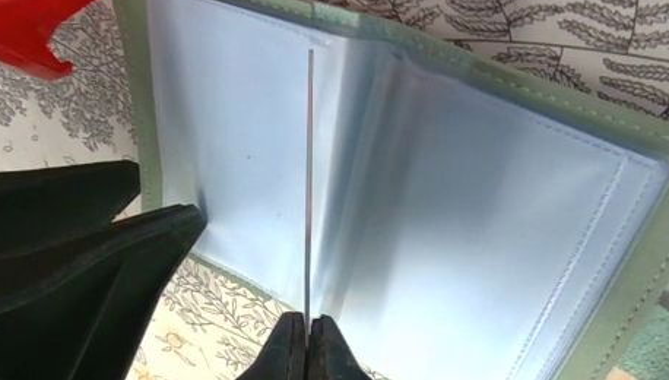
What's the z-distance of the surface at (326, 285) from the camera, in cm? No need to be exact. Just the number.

19

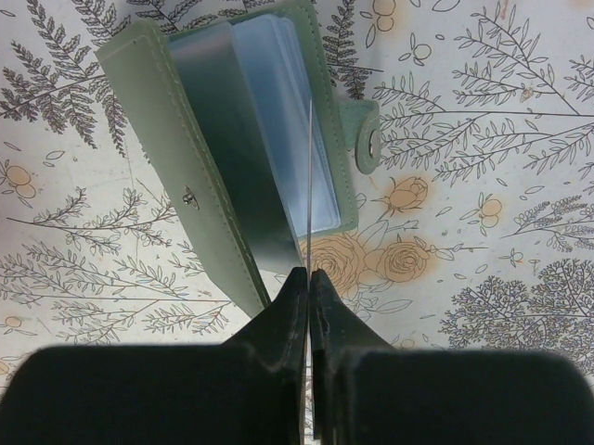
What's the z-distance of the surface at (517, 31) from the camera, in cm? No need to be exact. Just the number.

16

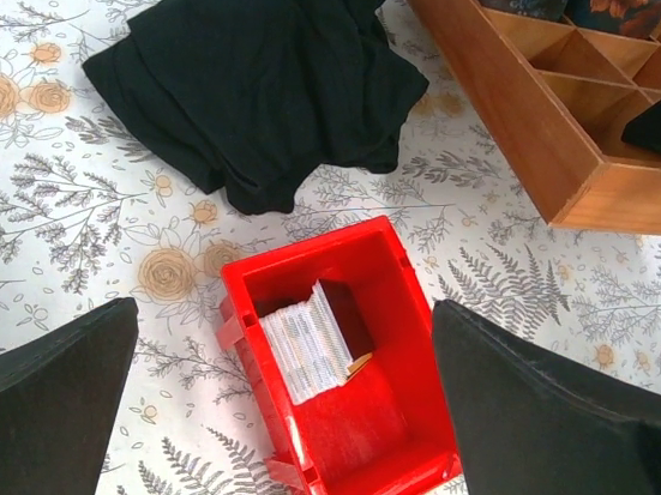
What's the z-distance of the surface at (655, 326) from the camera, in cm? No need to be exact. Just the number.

52

